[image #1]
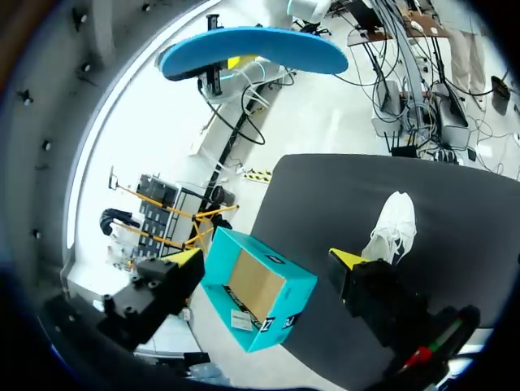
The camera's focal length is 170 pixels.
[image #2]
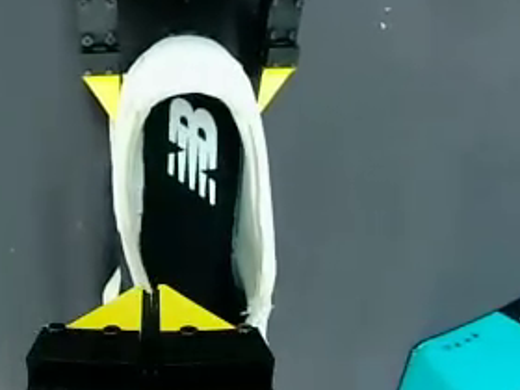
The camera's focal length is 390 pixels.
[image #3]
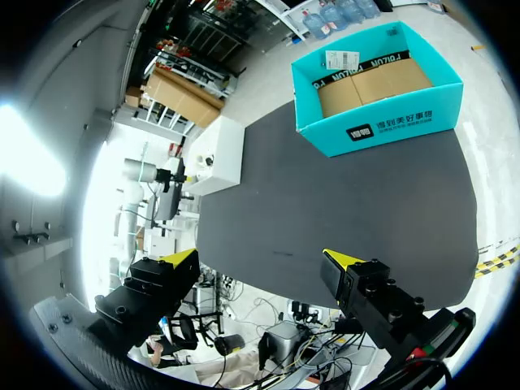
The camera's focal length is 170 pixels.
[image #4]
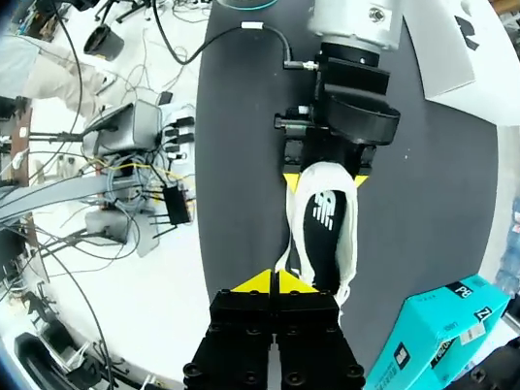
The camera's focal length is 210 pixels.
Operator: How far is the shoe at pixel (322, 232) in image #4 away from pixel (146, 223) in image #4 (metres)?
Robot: ~0.92m
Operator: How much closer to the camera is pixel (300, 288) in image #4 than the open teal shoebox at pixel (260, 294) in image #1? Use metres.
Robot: 0.48m
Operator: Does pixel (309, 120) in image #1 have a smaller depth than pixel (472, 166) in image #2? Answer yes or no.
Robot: no
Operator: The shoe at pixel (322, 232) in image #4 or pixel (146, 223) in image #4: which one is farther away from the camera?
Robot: pixel (146, 223) in image #4
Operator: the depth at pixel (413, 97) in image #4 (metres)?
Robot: ~0.26m
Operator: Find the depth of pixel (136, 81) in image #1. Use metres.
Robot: ~1.84m
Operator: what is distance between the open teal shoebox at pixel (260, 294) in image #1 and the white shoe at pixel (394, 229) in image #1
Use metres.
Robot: ~0.52m
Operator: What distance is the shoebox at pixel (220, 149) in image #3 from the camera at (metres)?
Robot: ~0.69m
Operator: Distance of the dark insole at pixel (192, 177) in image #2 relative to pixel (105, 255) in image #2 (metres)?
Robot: ~0.10m
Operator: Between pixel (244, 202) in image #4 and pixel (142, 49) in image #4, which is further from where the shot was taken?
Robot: pixel (142, 49) in image #4
